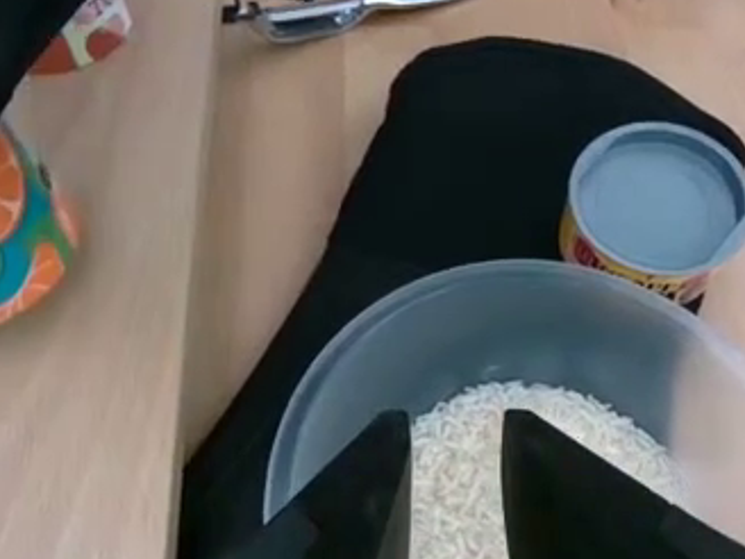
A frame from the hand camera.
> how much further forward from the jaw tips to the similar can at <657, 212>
168 mm forward.
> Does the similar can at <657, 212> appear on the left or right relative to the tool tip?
Should be right.
